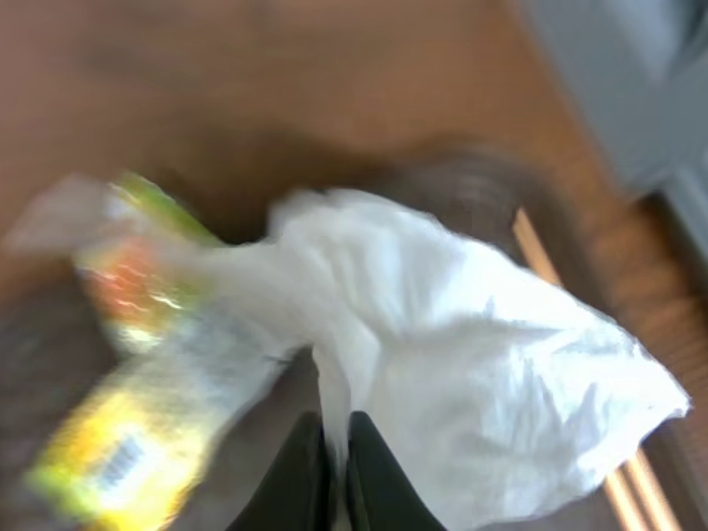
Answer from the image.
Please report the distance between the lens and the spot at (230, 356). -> Around 19.4cm.
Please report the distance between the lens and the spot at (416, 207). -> Around 24.6cm.
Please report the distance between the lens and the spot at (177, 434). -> Around 18.7cm.
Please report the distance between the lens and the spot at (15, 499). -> Around 19.9cm.
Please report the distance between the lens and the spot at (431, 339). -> Around 23.5cm.
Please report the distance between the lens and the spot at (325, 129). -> Around 25.5cm.
